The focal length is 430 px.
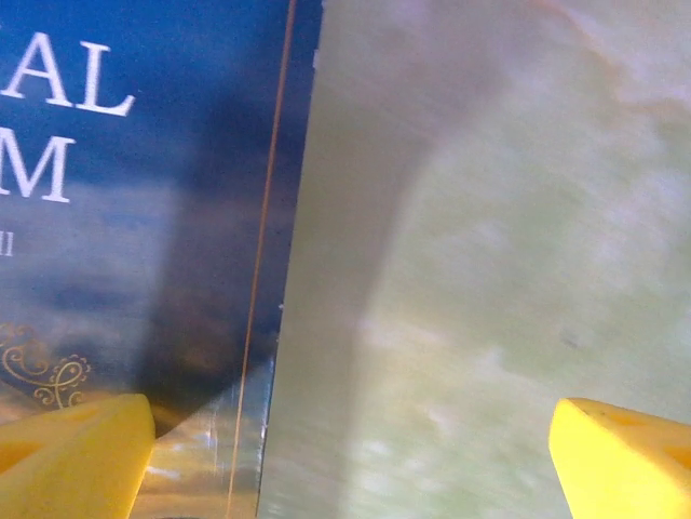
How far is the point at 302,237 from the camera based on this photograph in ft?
0.345

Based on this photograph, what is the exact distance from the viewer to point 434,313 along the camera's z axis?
4.50 inches

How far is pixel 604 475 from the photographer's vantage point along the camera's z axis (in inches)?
2.97

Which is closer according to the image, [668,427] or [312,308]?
[668,427]

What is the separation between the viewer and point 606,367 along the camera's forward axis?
127 mm

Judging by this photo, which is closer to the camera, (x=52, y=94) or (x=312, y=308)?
(x=52, y=94)

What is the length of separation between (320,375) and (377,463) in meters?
0.030

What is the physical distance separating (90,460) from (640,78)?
0.163 m

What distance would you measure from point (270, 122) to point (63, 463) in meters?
0.073

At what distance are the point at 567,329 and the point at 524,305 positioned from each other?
0.016 metres

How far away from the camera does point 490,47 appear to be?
4.37 inches

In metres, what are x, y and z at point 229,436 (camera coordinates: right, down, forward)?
(-0.027, 0.042, 0.100)

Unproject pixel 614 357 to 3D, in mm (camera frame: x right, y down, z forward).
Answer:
(82, 30, 128)

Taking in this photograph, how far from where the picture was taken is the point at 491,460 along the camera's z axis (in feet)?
0.400

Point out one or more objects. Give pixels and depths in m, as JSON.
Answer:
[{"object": "book", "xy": [140, 216], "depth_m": 0.090}, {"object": "counter", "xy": [518, 216], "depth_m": 0.117}]

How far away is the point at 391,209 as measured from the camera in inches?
4.30

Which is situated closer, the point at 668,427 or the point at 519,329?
the point at 668,427

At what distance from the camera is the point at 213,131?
0.091m
